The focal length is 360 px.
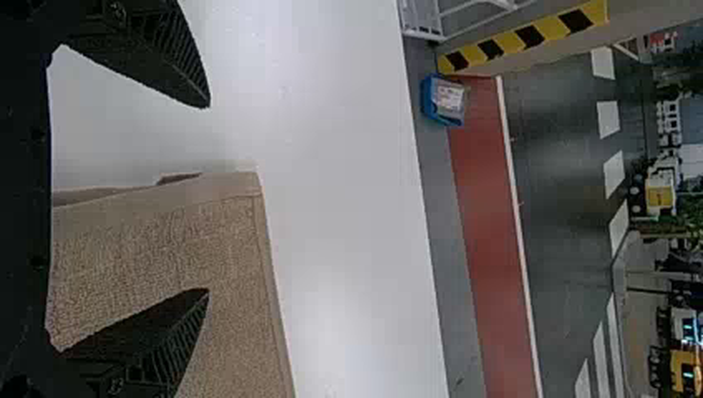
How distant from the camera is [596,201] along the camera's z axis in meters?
4.934

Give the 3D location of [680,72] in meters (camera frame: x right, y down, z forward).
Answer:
(9.729, -3.713, 10.532)

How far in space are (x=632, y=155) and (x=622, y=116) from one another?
50.06 inches

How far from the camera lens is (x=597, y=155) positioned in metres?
5.157

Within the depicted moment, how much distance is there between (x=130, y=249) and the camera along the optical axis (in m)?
0.195

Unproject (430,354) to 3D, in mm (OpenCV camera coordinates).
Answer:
(91, 182, 416)

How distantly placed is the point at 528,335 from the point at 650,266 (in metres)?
6.790

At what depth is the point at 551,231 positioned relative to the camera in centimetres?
338.6

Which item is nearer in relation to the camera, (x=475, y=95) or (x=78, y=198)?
(x=78, y=198)

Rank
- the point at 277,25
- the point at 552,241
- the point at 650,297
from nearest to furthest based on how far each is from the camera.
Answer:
the point at 277,25 < the point at 552,241 < the point at 650,297

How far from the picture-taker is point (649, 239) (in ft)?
23.352

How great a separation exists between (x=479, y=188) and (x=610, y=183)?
4853 mm

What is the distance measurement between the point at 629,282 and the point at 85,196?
7938 mm

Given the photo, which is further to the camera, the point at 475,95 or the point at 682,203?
the point at 682,203

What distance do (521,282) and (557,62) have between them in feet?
8.584

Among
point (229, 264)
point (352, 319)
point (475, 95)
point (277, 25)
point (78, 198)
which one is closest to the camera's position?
point (78, 198)

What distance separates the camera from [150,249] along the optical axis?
0.203 metres

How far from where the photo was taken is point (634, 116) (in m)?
8.240

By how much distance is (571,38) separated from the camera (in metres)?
1.730

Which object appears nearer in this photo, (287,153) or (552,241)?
(287,153)

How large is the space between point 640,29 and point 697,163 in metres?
12.775

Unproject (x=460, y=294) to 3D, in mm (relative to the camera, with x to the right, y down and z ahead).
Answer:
(623, 557, 2059)

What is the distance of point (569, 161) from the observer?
401.5 cm
